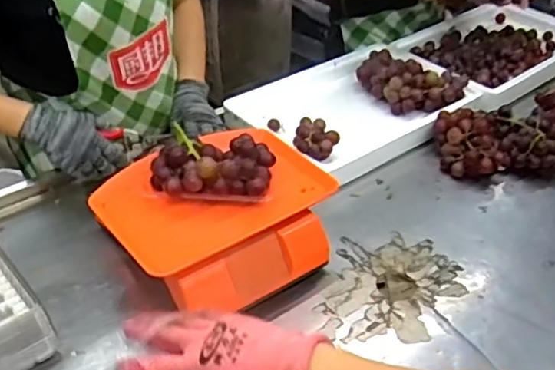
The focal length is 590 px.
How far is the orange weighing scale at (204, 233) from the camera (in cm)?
82.7
